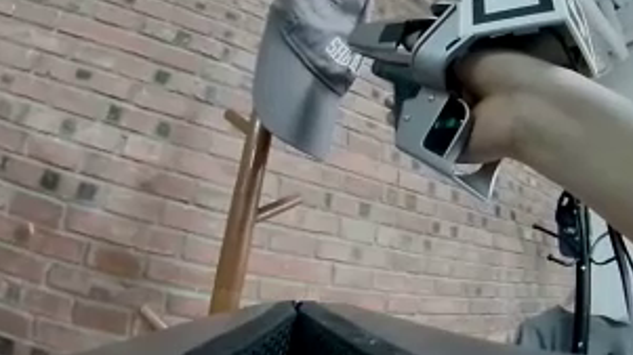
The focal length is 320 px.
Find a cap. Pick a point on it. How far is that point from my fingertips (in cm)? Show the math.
Where the fingertips would meet: pixel (315, 295), depth ≈ 11.0 cm
Cap: pixel (305, 57), depth ≈ 31.0 cm
Ahead = object depth − fingertip depth = 31.0 − 11.0 = 20.0 cm
Right of the fingertips ≈ 0.4 cm
Down from the fingertips ≈ -14.7 cm
Total distance = √(ahead² + right² + down²) = √(20.0² + 0.4² + (-14.7)²) = 24.8 cm
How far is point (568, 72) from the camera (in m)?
0.150
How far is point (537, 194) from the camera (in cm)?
123.4
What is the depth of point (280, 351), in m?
0.094
